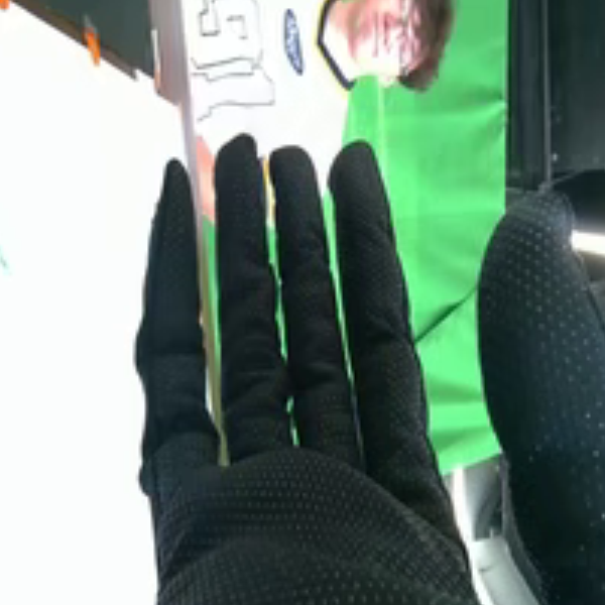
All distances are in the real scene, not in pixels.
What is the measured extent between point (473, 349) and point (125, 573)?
1532 mm

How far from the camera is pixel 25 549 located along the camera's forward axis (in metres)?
0.16

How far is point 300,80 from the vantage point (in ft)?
3.22

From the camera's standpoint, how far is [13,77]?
0.17m

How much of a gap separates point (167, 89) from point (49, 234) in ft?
0.88

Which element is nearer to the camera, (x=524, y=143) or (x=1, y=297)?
(x=1, y=297)

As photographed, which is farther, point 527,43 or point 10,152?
point 527,43

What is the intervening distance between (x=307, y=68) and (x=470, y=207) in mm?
844

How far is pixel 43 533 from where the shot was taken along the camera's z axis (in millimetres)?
172

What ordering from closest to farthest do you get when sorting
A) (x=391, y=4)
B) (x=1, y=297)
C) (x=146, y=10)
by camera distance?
(x=1, y=297) < (x=146, y=10) < (x=391, y=4)

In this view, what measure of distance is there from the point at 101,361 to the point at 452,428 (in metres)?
1.54

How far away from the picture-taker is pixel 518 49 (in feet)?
8.52

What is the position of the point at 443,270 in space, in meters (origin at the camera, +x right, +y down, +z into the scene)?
(0.597, -0.076, 1.458)

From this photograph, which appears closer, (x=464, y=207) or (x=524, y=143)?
(x=464, y=207)

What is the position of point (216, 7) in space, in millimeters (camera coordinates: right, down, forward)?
(-228, -440, 893)

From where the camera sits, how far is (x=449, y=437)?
1.51 m

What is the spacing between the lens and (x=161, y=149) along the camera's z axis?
1.220 ft

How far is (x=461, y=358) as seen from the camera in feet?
4.92

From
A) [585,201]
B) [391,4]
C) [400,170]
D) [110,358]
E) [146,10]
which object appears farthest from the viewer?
[585,201]

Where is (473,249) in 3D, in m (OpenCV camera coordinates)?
(0.723, -0.126, 1.451)

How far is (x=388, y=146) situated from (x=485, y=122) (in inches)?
15.93

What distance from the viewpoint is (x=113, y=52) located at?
27.4cm

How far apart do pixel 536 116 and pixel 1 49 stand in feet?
10.43
